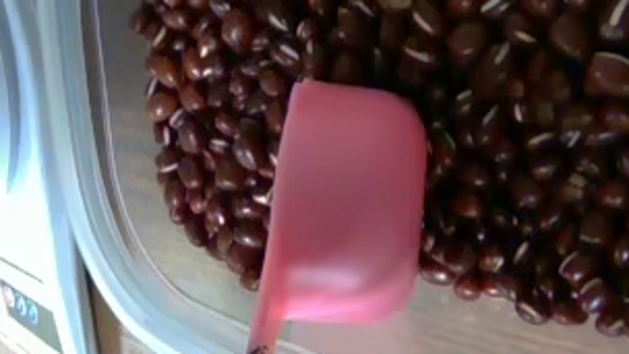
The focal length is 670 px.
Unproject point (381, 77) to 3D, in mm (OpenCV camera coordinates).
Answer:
(13, -19, 128)

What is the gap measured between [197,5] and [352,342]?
115 millimetres

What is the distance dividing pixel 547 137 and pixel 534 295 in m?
0.028

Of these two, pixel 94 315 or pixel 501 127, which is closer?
pixel 501 127

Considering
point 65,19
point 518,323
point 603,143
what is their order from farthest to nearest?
point 518,323
point 65,19
point 603,143

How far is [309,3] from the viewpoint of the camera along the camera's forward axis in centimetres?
13.0

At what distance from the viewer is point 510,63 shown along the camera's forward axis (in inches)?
4.49

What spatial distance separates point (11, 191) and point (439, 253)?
235 millimetres

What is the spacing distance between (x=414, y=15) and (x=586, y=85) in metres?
0.032

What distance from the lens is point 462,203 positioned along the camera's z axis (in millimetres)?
127

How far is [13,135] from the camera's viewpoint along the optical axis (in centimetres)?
28.3

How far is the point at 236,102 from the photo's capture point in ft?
0.477

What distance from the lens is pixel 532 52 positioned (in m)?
0.112

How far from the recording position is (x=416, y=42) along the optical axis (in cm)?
12.2

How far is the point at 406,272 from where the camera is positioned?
11.9 cm

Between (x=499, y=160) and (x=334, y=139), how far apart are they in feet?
0.097

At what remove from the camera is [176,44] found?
0.149m

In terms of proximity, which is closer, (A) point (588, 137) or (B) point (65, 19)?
(A) point (588, 137)

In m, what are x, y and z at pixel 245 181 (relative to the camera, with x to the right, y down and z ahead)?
(-0.015, 0.001, 0.147)

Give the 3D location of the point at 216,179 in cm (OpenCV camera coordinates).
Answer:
(-2.2, 0.0, 15.1)

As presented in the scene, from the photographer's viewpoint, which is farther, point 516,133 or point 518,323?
point 518,323

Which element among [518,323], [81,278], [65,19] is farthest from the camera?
[81,278]
